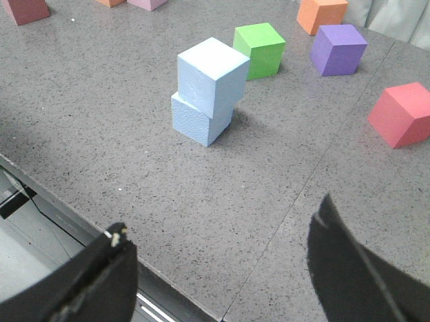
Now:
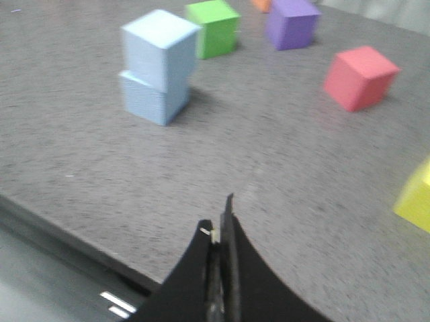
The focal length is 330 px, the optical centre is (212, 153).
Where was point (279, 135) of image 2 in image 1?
[319, 166]
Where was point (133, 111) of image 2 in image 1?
[179, 130]
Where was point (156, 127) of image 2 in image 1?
[200, 147]
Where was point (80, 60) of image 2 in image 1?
[131, 74]
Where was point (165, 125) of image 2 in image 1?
[209, 146]
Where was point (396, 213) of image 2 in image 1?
out of view
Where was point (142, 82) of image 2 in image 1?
[192, 106]
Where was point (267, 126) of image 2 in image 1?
[308, 155]
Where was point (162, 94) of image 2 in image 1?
[209, 119]
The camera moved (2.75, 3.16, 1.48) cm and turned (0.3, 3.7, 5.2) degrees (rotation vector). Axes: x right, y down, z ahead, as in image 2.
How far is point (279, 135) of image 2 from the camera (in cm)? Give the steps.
Same point in image 1: (319, 166)
Lens distortion: small
Without the rotation = (319, 166) rotated by (-0.3, -3.7, -5.2) degrees = (297, 159)
Parallax in y = 159 - 135 = 24 px
Pixels from centre = 159 - 153 = 6 px
Depth = (focal length * move down - pixels from centre * move ahead) / parallax = (330 * 3.16 - 6 * 1.48) / 24 = (1042.8 - 8.88) / 24 = 1033.92 / 24 = 43.1 cm
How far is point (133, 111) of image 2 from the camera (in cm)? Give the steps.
Same point in image 1: (179, 130)
Lens distortion: small
Without the rotation = (179, 130) rotated by (-0.3, -3.7, -5.2) degrees = (155, 136)
Parallax in y = 136 - 111 = 25 px
Pixels from centre = 136 - 153 = -17 px
Depth = (focal length * move down - pixels from centre * move ahead) / parallax = (330 * 3.16 - (-17) * 1.48) / 25 = (1042.8 - (-25.16)) / 25 = 1067.96 / 25 = 42.7 cm
